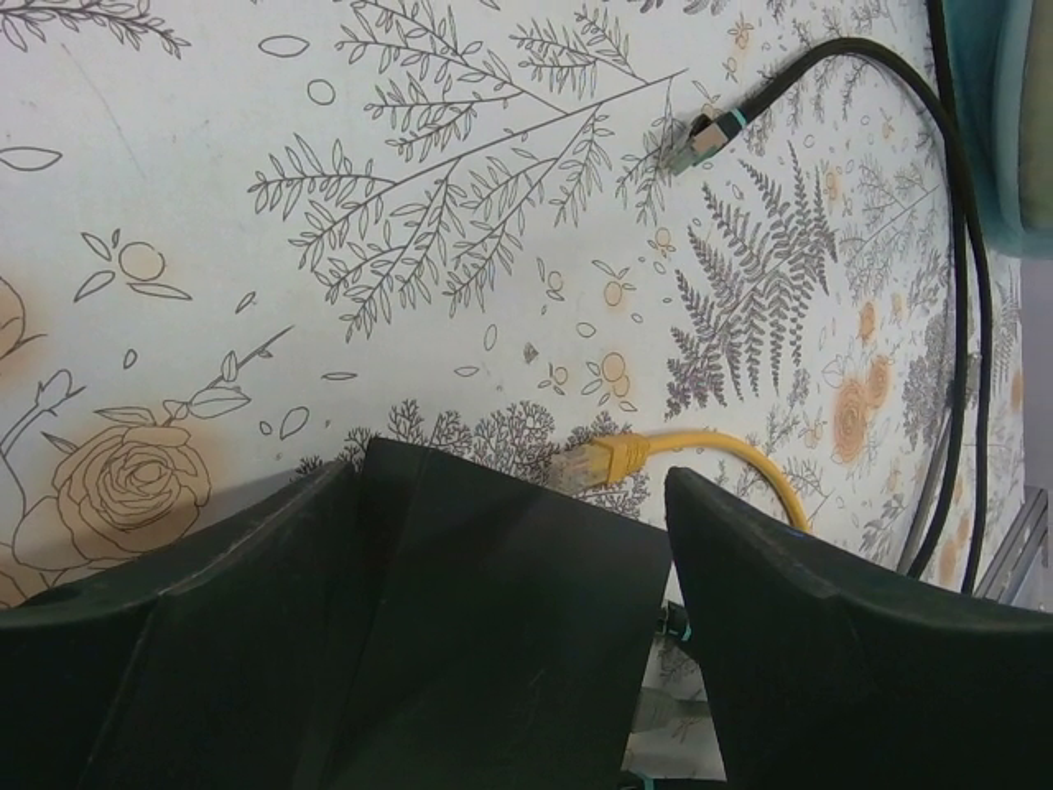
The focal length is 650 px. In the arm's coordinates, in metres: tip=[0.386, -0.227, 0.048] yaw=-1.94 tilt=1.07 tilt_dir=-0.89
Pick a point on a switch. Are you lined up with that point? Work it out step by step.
Switch: at (479, 642)
Where the gripper would land if lowered straight down: (498, 477)
Offset right in the image ≈ -0.004 m
Offset up in the image ≈ -0.039 m
Image right, in the arm's axes = (cos(yaw), sin(yaw)) = (cos(-1.94), sin(-1.94)) = (-0.361, -0.933)
Image up, in the arm's axes = (-sin(yaw), cos(yaw)) = (0.933, -0.361)
Move = offset right · image right + offset up · image up = -0.004 · (-0.361, -0.933) + (-0.039) · (0.933, -0.361) = (-0.035, 0.018) m
Goal = tip + move = (0.386, -0.227) + (-0.035, 0.018) = (0.351, -0.209) m
Length of the move = √((-0.035)² + 0.018²) = 0.039 m
Lined up (within 0.02 m)? 0.039 ≥ 0.02, so no
